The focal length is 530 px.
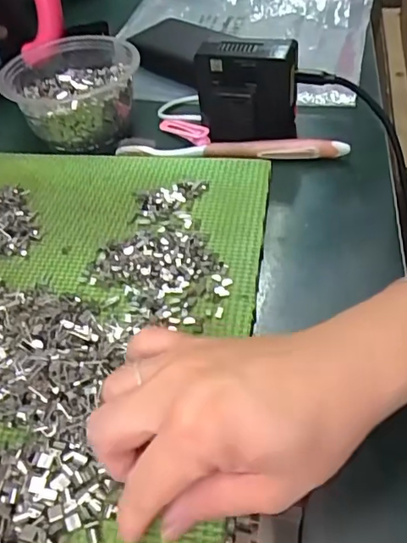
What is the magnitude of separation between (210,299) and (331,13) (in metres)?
0.433

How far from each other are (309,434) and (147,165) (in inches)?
11.38

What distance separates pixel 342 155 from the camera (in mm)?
418

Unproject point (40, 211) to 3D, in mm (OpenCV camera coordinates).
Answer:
(-122, -45, 399)

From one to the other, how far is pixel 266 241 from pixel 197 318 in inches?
3.45

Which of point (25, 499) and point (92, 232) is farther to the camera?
point (92, 232)

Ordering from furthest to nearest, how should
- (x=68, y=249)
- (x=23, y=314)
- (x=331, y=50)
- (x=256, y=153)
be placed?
1. (x=331, y=50)
2. (x=256, y=153)
3. (x=68, y=249)
4. (x=23, y=314)

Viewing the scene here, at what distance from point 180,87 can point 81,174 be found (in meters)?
0.163

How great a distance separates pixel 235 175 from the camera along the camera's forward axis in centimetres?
40.7

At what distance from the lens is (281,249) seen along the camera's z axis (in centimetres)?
35.9

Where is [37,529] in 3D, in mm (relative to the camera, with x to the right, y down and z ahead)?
(-73, 114, 233)

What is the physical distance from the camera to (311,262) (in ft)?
1.134

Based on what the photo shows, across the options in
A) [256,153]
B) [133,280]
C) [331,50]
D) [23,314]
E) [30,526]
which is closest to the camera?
[30,526]

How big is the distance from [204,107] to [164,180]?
8.3 cm

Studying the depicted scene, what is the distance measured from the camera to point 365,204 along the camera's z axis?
38.1 cm

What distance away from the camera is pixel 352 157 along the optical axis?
42.1 centimetres

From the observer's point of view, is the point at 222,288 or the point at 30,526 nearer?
the point at 30,526

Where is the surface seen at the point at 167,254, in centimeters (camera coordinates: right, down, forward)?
(-2.3, -1.1, 34.4)

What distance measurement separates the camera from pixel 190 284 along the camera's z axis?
1.077ft

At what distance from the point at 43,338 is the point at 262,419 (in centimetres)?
14.6

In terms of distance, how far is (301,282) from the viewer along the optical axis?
334mm

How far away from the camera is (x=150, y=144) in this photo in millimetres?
443

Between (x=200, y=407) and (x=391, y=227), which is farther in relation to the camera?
(x=391, y=227)
